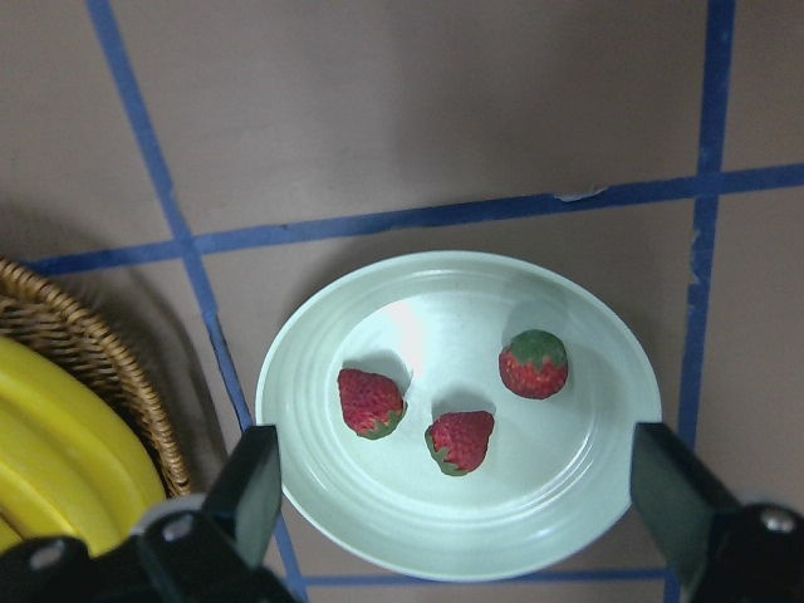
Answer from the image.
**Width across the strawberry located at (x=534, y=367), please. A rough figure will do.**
~3cm

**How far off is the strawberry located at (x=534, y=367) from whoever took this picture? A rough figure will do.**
~26cm

